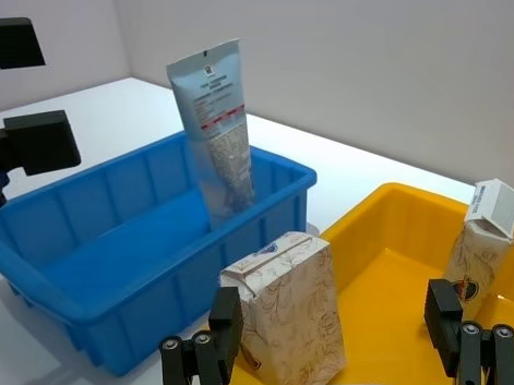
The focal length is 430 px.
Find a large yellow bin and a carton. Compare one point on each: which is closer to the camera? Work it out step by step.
Large yellow bin: pixel (394, 241), depth ≈ 39.5 cm
Carton: pixel (483, 243), depth ≈ 26.2 cm
Depths: 26.2 < 39.5
Closer: carton
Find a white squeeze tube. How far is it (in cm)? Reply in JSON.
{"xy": [204, 80], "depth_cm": 29.5}
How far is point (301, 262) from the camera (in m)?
0.22
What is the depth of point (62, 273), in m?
0.38
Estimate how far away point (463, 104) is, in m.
0.43
